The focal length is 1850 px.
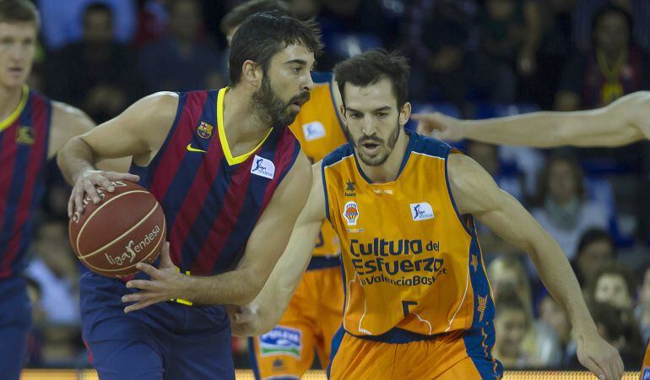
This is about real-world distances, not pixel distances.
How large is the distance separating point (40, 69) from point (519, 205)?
9.56 metres

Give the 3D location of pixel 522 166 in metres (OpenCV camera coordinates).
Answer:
(1.72, -0.20, 16.07)

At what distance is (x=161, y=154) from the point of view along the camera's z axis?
304 inches

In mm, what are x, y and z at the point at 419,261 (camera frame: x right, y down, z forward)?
(423, 318, 8242)

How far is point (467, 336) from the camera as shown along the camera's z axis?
27.3 ft

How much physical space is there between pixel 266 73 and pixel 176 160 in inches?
20.7

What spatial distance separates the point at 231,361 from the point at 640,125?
7.37 ft

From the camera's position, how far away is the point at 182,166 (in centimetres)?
774

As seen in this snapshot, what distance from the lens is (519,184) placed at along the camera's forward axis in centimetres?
1578

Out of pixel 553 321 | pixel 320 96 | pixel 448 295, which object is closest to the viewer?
pixel 448 295

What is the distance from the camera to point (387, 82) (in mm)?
8336

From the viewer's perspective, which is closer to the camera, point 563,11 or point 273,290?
point 273,290

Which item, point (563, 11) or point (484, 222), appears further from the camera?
point (563, 11)

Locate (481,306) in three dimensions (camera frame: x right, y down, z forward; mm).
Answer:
(704, 526, 8316)

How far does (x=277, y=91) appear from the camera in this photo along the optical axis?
7774 millimetres

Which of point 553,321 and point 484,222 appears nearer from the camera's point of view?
point 484,222

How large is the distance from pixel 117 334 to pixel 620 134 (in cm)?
287

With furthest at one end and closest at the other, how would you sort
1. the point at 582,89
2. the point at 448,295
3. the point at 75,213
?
the point at 582,89, the point at 448,295, the point at 75,213

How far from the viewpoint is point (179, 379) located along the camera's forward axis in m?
7.83

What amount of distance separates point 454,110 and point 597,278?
468cm

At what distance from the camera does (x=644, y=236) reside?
1543 cm

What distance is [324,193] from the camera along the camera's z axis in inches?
332

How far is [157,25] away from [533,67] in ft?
11.8
